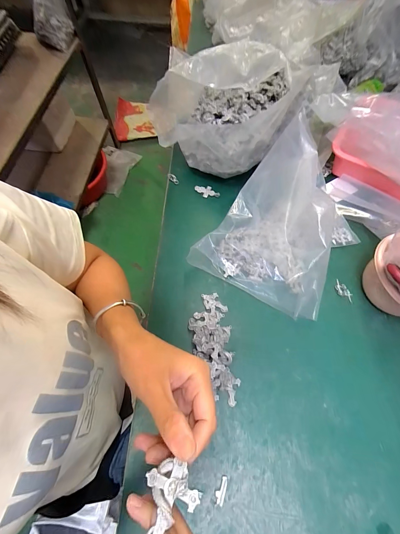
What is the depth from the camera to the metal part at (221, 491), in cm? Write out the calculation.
Opposite edges: (224, 475), (217, 505)
True span parallel to the image plane ≈ 4.1 cm
Span in the image = √((224 − 217)² + (505 − 475)²) = 31 px
Focal length ≈ 230 px
Depth = focal length × true span ÷ span in the image = 230 × 4.1 ÷ 31 = 30.4 cm
